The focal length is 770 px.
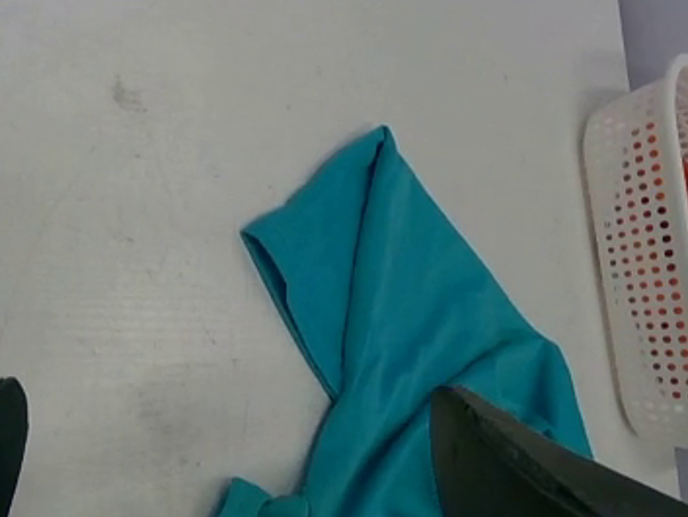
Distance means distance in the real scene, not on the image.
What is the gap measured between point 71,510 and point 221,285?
128 millimetres

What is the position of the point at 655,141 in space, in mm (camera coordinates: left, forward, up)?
(-246, 647, 92)

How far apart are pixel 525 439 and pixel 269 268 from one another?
0.950 ft

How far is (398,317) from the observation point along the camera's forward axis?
0.456m

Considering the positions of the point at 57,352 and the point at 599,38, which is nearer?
the point at 57,352

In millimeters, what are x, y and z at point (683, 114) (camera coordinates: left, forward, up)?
(-335, 811, 142)

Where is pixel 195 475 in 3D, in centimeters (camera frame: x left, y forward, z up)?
(6.8, 34.1, -9.9)

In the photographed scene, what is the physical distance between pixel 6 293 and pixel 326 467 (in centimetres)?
18.8

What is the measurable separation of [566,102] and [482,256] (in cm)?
21.9

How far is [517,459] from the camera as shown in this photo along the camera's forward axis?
10.4 centimetres

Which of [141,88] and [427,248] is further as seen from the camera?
[427,248]

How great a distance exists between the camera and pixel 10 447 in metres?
0.131

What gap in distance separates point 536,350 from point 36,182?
371mm

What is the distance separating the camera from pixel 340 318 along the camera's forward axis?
16.74 inches

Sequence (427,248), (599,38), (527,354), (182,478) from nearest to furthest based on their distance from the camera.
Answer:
1. (182,478)
2. (427,248)
3. (527,354)
4. (599,38)

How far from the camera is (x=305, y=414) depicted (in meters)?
0.399

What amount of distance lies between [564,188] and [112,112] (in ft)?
1.451

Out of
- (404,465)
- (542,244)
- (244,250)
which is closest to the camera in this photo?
(244,250)

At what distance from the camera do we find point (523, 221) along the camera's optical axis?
61.2 centimetres

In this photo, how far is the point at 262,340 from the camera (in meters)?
0.386

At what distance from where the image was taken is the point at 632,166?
666mm

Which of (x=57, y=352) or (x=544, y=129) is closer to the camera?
(x=57, y=352)

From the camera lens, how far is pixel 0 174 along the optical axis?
0.293 meters
